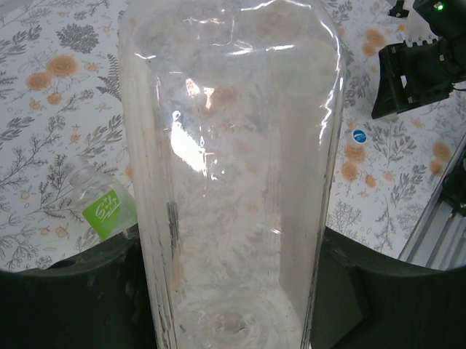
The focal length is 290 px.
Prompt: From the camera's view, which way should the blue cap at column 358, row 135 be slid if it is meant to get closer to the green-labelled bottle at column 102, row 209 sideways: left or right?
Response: left

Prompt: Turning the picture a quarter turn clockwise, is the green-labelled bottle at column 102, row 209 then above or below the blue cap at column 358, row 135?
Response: above

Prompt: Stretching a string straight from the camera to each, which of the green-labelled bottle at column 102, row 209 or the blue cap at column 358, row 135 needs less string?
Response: the green-labelled bottle

